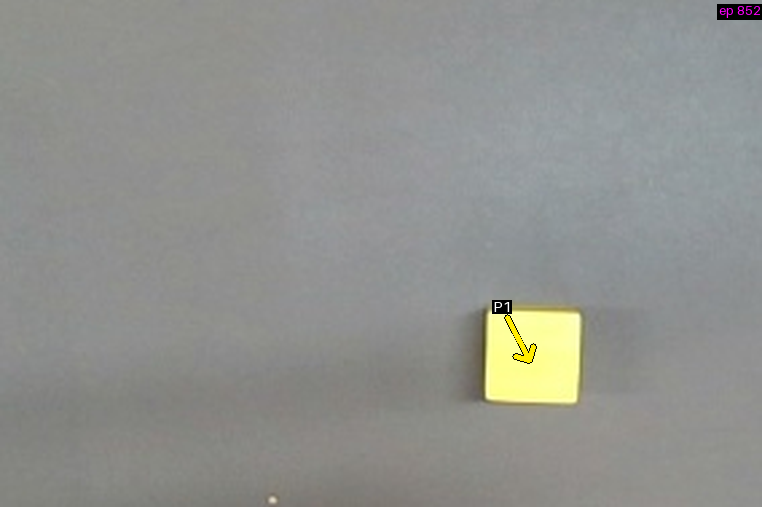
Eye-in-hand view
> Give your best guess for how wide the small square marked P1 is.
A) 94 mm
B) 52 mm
B
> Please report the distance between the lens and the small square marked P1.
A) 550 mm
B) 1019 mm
A
